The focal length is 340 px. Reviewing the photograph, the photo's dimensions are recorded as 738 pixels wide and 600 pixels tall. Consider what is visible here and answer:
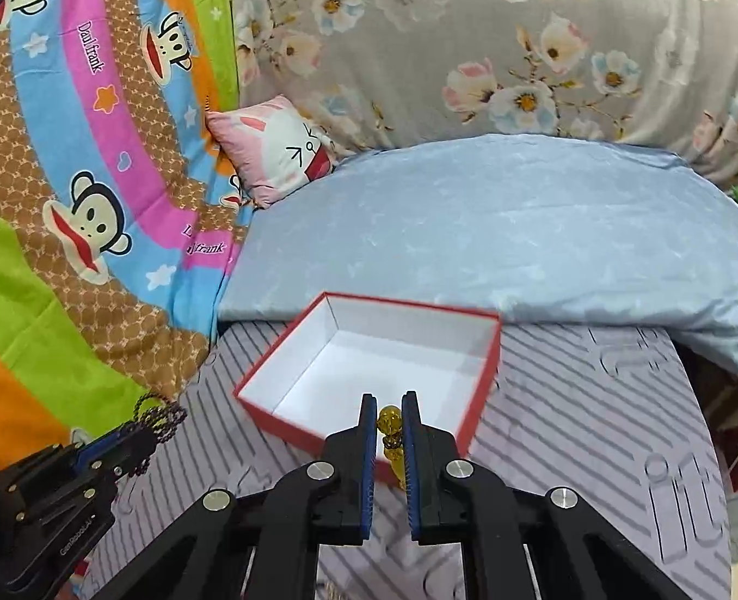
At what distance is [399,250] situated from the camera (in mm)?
540

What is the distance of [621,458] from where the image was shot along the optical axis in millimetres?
216

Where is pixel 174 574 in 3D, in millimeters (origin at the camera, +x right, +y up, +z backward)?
(-39, -51, -40)

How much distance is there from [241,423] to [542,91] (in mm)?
1122

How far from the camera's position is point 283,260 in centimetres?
60.6

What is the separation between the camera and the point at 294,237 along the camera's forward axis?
681 mm

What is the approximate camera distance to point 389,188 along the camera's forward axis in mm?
806

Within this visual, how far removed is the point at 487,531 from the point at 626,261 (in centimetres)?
50.9

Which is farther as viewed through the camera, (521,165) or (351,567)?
(521,165)

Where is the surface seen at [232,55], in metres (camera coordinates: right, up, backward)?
(-0.445, 0.781, -0.800)

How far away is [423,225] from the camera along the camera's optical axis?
0.598 m

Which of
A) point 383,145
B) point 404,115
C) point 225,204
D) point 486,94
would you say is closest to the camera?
point 225,204

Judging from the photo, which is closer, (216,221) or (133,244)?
(133,244)

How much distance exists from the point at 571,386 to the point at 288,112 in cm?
110.2

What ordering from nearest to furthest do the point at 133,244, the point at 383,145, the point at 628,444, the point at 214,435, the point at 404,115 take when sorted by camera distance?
1. the point at 628,444
2. the point at 214,435
3. the point at 133,244
4. the point at 404,115
5. the point at 383,145

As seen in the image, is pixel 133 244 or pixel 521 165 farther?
pixel 521 165

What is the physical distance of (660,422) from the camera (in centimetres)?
22.5

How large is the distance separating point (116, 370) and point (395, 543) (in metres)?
0.463

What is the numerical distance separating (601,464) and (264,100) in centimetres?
127.6

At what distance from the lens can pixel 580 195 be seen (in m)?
0.589

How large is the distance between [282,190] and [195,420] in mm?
735

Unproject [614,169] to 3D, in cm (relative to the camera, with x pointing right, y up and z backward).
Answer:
(66.6, 37.6, -69.8)

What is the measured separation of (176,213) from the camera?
65.3 cm
